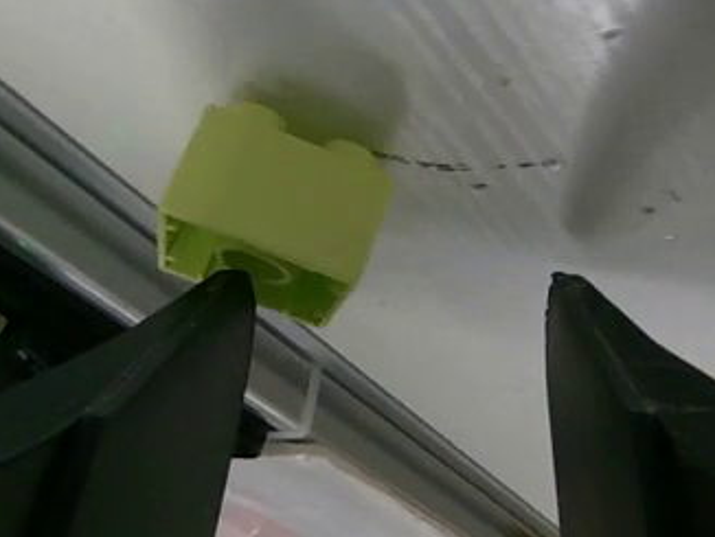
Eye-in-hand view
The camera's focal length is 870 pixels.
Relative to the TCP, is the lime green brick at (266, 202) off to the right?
no
